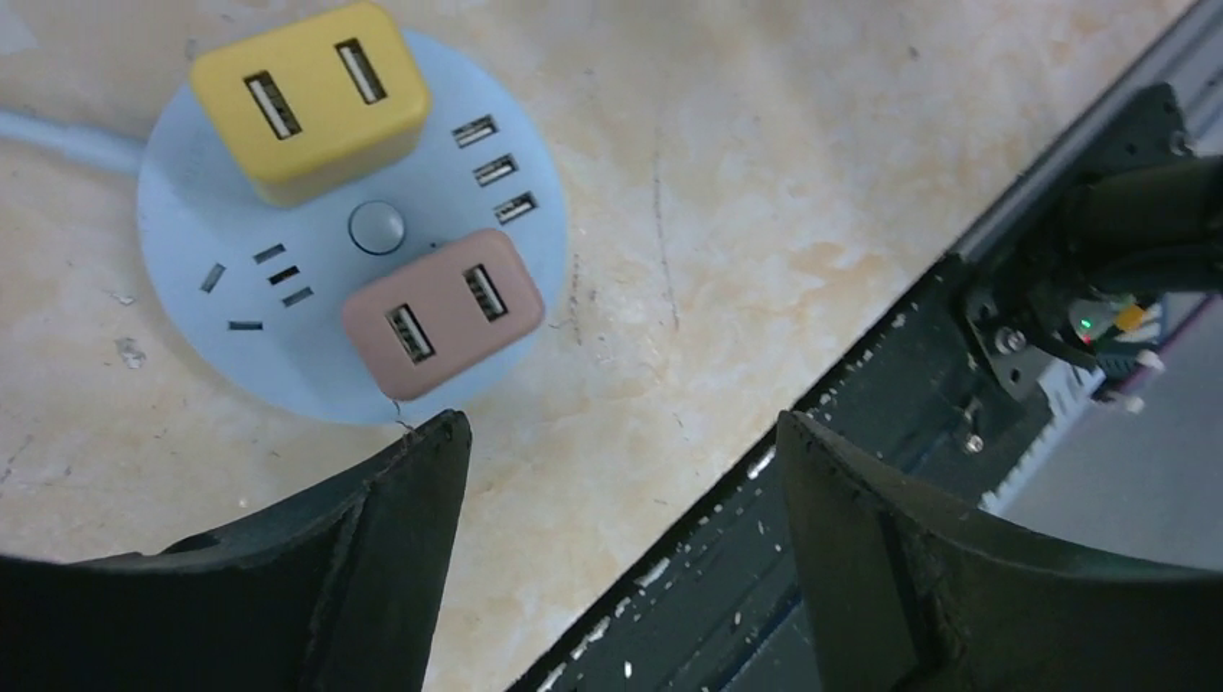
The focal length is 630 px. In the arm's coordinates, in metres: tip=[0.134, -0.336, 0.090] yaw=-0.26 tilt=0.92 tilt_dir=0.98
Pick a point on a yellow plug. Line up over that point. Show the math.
Yellow plug: at (312, 92)
Where the gripper would land: (536, 396)
Error right in the picture: about -0.066 m
Error up in the picture: about 0.068 m
Picture right, in the arm's axes = (cos(yaw), sin(yaw)) = (cos(-0.26), sin(-0.26)) = (0.966, -0.257)
Picture up, in the arm's axes = (-sin(yaw), cos(yaw)) = (0.257, 0.966)
Move = error right * picture right + error up * picture up = -0.066 * (0.966, -0.257) + 0.068 * (0.257, 0.966) = (-0.046, 0.083) m
Goal = tip + move = (0.134, -0.336) + (-0.046, 0.083) = (0.088, -0.253) m
Length of the move = sqrt((-0.046)^2 + 0.083^2) = 0.095 m
Already lined up (within 0.02 m)? 0.095 >= 0.02, so no
